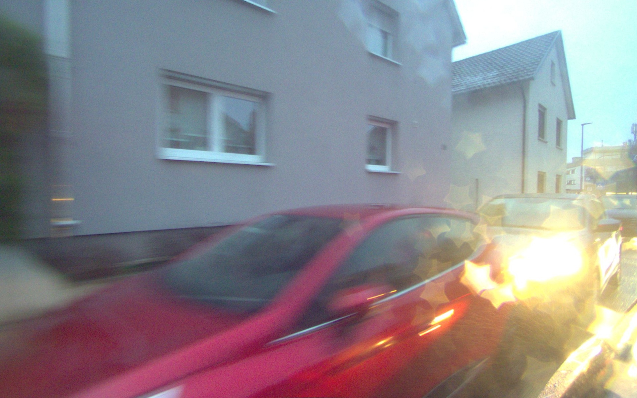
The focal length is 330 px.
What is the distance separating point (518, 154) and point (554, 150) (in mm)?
3883

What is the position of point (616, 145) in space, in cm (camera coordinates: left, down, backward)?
(-7090, -1126, -7732)

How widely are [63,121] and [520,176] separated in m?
14.5

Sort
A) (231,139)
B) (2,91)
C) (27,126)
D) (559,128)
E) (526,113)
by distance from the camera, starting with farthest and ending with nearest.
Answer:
(559,128)
(526,113)
(231,139)
(27,126)
(2,91)

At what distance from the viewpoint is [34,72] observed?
316 cm

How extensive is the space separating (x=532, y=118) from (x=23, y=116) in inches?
592

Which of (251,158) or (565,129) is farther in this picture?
(565,129)

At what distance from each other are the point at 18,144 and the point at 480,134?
596 inches

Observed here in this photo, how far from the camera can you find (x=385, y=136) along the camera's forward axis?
9.05m

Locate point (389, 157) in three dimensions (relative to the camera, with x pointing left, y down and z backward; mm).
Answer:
(-2013, -967, -8789)

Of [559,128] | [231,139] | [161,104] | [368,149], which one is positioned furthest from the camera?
[559,128]

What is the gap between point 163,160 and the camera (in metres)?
4.98

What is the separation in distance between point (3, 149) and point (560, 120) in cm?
2128

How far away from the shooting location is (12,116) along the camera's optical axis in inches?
118

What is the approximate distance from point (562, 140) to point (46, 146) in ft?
70.2

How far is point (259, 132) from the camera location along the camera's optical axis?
628cm

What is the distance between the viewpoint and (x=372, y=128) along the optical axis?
343 inches

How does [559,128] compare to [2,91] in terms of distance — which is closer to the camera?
[2,91]

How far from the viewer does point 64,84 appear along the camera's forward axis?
160 inches

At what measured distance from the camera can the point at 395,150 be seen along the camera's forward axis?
870 cm

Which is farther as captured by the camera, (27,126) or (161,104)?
(161,104)

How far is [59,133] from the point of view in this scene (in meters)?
4.08

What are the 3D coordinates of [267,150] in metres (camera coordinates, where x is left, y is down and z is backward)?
(0.91, -0.83, -6.35)
